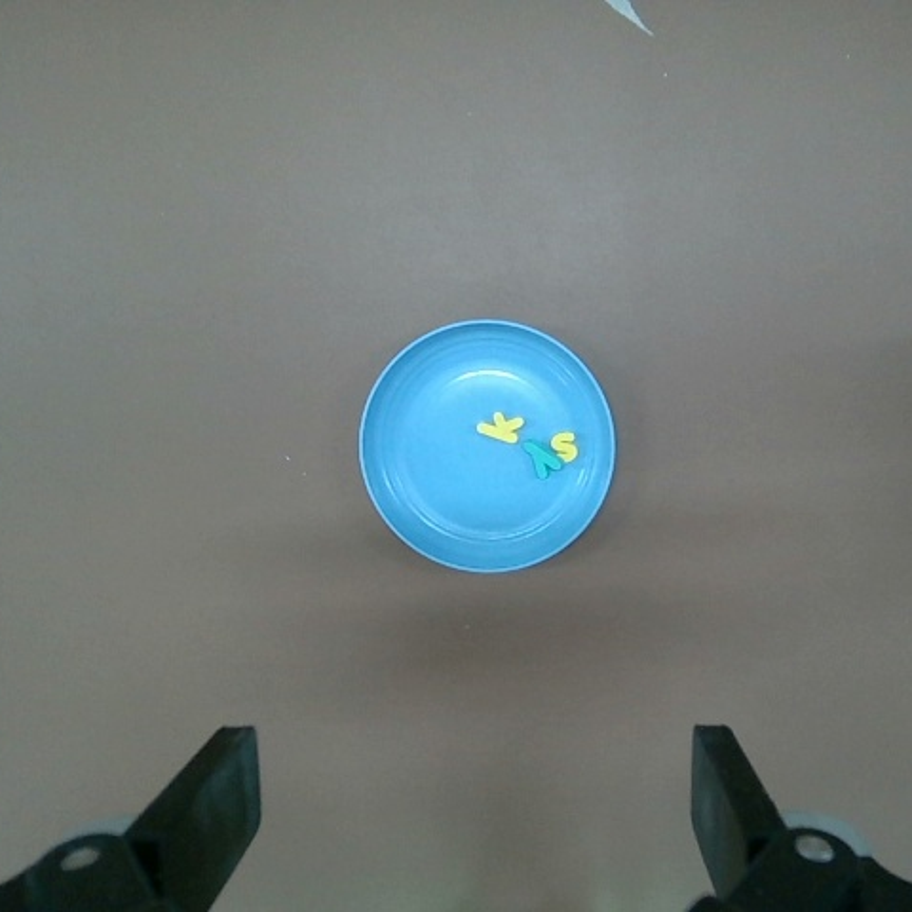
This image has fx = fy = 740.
Question: remaining gripper advance to the blue plate seen at column 483, row 489 (millimetres)? Answer in JSON.
Answer: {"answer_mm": 427}

Question: Does the extended centerline of the gripper come within 40mm of the blue plate seen at column 483, row 489? Answer in JSON.
Answer: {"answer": true}

